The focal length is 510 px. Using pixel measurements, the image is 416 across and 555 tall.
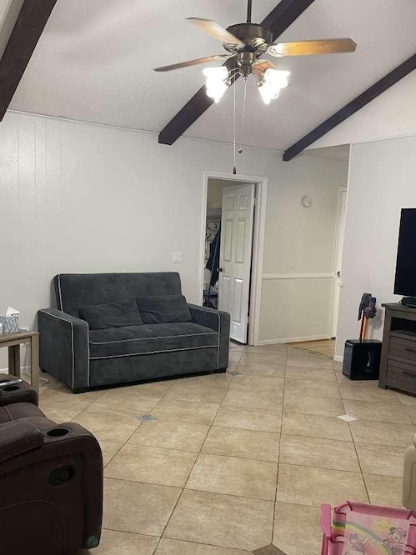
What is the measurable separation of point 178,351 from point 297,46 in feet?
9.38

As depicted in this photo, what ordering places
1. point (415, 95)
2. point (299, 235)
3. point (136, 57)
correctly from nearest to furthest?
point (136, 57) → point (415, 95) → point (299, 235)

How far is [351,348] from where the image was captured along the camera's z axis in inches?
200

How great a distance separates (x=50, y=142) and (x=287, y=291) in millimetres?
3464

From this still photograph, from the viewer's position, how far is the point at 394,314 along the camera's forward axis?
15.6 ft

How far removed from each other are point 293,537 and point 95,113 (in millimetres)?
4084

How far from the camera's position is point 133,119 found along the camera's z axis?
5.21 m

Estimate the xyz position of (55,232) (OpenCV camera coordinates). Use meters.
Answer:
(-1.49, -0.44, 4.97)

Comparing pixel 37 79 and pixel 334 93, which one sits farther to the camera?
pixel 334 93

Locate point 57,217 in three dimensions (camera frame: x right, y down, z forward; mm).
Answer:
(-1469, -586, 4964)

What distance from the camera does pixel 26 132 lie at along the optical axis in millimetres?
4718

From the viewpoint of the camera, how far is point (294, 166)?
21.7ft

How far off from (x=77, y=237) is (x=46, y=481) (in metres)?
3.41

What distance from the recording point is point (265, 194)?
639cm

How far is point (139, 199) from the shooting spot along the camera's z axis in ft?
18.1

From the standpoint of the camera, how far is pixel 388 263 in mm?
5392

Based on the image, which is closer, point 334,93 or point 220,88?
point 220,88

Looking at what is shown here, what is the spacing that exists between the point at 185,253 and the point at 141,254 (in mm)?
585

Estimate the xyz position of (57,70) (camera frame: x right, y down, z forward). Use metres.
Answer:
(-1.24, -1.69, 4.24)

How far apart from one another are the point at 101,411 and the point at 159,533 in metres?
1.70

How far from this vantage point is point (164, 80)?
15.3 feet

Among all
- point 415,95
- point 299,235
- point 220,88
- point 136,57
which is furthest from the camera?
point 299,235
